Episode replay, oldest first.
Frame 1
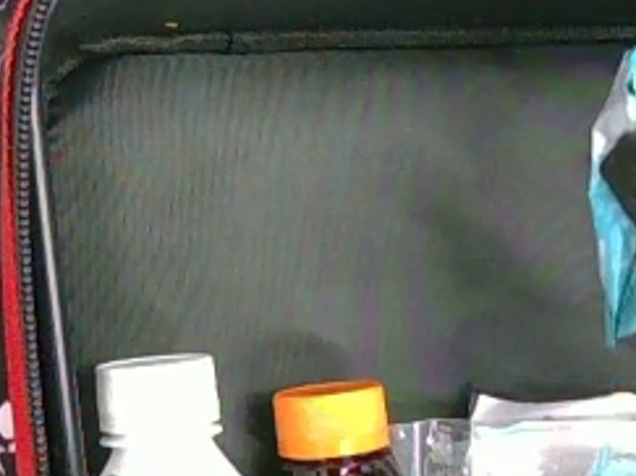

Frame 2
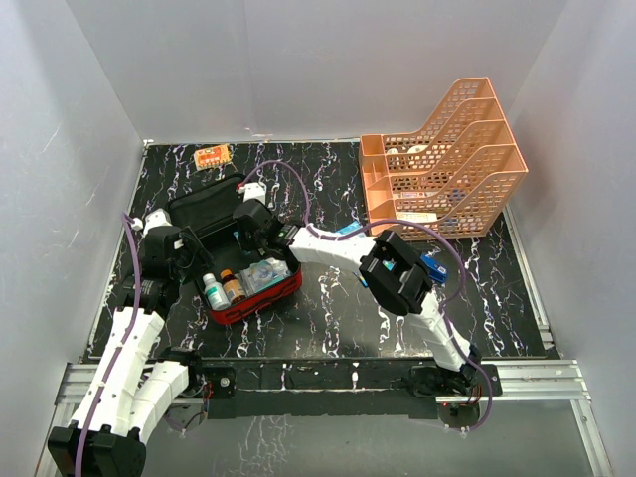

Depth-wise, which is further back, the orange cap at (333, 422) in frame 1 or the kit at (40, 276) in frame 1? The orange cap.
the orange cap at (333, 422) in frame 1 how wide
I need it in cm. About 1.7 cm.
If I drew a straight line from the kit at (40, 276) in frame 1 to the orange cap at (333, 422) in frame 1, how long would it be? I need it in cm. About 8.8 cm.
